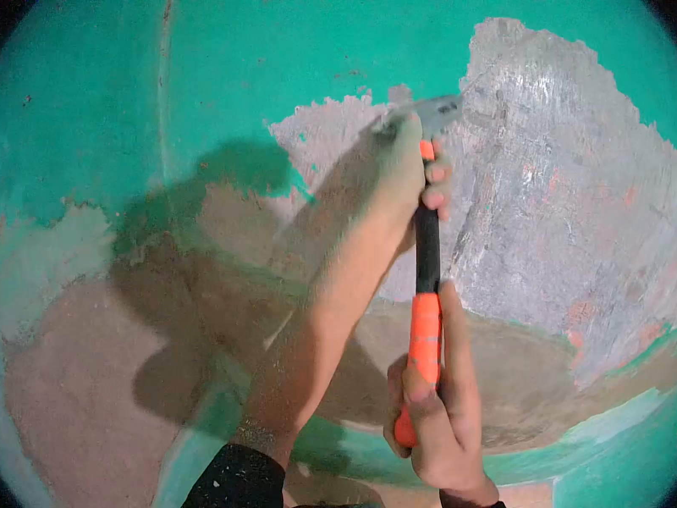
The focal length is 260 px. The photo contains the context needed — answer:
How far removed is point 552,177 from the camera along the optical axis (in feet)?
0.76

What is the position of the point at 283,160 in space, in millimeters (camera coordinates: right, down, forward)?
(-71, -121, 318)

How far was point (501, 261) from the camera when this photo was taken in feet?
1.03

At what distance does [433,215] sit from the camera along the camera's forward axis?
196mm

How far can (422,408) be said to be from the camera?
0.14 meters

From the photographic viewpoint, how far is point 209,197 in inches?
14.76

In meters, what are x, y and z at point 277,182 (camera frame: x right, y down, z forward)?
(-0.082, -0.097, 0.338)

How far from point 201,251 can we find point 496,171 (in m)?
0.49

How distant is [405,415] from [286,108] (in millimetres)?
334

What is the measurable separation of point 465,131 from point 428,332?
22.4 centimetres

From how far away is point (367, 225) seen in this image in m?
0.20

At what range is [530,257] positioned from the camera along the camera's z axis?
0.977ft

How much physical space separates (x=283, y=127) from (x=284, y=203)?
10.6 cm

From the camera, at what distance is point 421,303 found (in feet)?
0.57

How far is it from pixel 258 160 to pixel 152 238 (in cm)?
24.6

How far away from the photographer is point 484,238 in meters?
0.31

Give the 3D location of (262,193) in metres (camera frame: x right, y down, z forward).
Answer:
(-0.107, -0.086, 0.351)

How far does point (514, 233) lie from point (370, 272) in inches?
8.83
